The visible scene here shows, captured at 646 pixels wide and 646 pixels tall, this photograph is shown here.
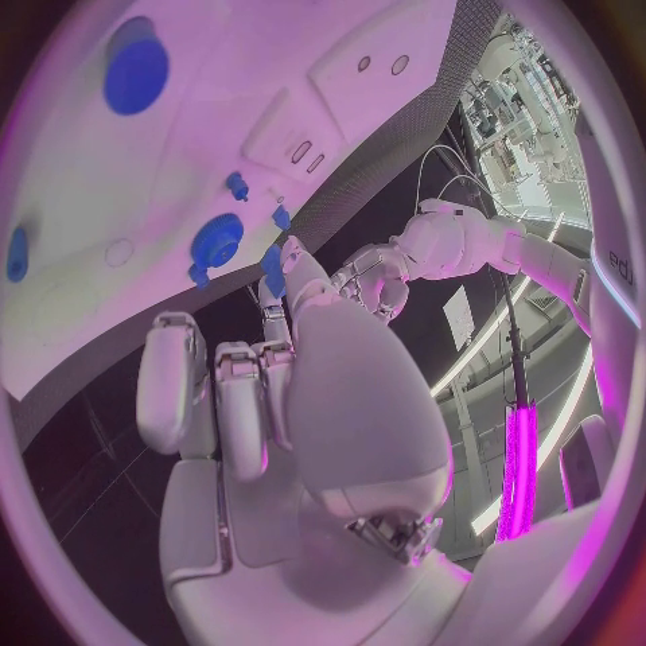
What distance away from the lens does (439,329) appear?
101.5 cm

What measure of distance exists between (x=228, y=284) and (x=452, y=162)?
0.778 m

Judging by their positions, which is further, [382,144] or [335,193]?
[335,193]

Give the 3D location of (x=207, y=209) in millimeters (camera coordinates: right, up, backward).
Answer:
(-94, 79, -129)

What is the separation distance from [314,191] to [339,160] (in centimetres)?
5.7

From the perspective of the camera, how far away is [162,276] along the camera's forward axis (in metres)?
0.139

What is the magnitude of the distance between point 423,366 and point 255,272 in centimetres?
110.9

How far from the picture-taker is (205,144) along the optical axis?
0.257ft

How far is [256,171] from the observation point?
13.6 cm

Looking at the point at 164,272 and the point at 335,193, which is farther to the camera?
the point at 335,193

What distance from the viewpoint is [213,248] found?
0.153 metres

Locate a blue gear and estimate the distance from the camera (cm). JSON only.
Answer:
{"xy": [216, 241], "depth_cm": 15.2}

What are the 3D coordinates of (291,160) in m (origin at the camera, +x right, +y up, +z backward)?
(-0.024, 0.123, -0.145)

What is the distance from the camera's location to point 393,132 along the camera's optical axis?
223 mm

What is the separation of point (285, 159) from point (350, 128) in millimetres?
81

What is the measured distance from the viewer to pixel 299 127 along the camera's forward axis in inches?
4.48

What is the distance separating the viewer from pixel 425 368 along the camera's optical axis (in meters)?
1.048

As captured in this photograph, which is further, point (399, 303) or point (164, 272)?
point (399, 303)
